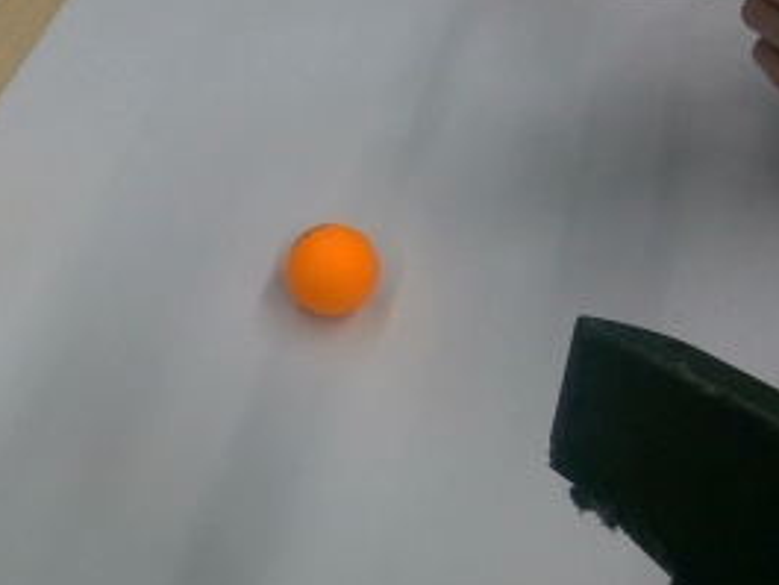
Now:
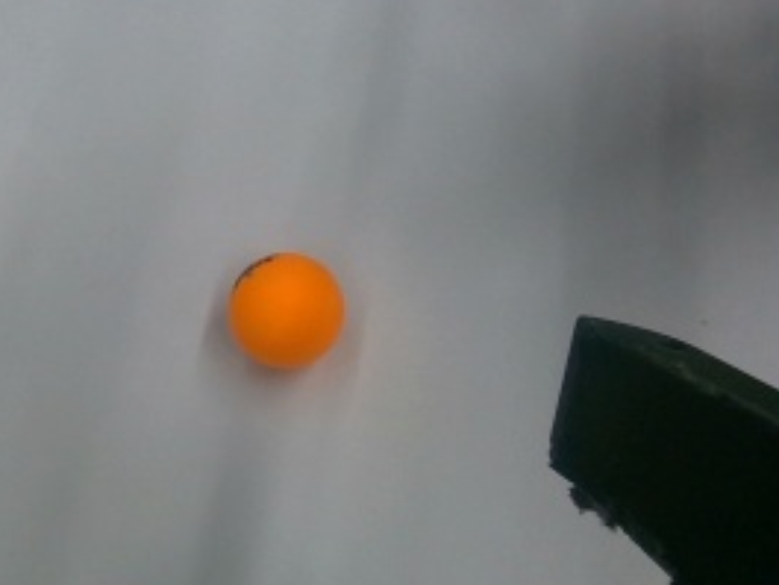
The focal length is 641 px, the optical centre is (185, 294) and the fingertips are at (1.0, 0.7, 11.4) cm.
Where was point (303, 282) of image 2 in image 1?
[347, 248]
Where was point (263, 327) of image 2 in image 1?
[312, 282]
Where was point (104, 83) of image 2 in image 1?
[201, 99]
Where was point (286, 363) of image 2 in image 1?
[329, 311]
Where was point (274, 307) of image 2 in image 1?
[323, 266]
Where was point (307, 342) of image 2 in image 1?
[347, 296]
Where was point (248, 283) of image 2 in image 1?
[304, 245]
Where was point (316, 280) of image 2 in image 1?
[358, 247]
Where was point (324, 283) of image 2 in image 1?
[365, 250]
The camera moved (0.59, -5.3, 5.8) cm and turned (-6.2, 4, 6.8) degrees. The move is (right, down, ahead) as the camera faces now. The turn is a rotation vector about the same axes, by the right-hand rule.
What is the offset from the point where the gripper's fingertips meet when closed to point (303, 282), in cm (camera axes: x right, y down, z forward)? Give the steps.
In image 1: (347, 248)
Lens distortion: small
Corrected for the turn = (347, 248) rotated by (6.2, -4, -6.8) degrees = (292, 162)
Disparity in y = 162 − 282 = -120 px
Pixels from centre = 162 − 294 = -132 px
Depth = (focal length × move down − pixels from centre × move ahead) / disparity = (641 × (-5.3) − (-132) × 5.8) / (-120) = (-3397.3 − (-765.6)) / (-120) = -2631.7 / (-120) = 21.9 cm
Right of the camera = (x − centre x) × depth / focal length = (303 − 185) × 21.9 / 641 = 4.0 cm
Down from the camera = (y − centre y) × depth / focal length = (282 − 294) × 21.9 / 641 = -0.4 cm
From the fingertips = (right, down, depth) − fingertips = (4.0, -0.4, 21.9) − (1.0, 0.7, 11.4) = (3.0, -1.1, 10.5) cm
Would the fingertips close on that exact spot? no
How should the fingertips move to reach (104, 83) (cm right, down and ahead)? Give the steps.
In image 1: (201, 99)
Lens distortion: small
Corrected for the turn = (201, 99) rotated by (6.2, -4, -6.8) degrees = (128, 22)
Disparity in y = 22 − 83 = -61 px
Pixels from centre = 22 − 294 = -272 px
Depth = (focal length × move down − pixels from centre × move ahead) / disparity = (641 × (-5.3) − (-272) × 5.8) / (-61) = (-3397.3 − (-1577.6)) / (-61) = -1819.7 / (-61) = 29.8 cm
Right of the camera = (x − centre x) × depth / focal length = (104 − 185) × 29.8 / 641 = -3.8 cm
Down from the camera = (y − centre y) × depth / focal length = (83 − 294) × 29.8 / 641 = -9.8 cm
From the fingertips = (right, down, depth) − fingertips = (-3.8, -9.8, 29.8) − (1.0, 0.7, 11.4) = (-4.8, -10.5, 18.4) cm
Would the fingertips close on that exact spot? no
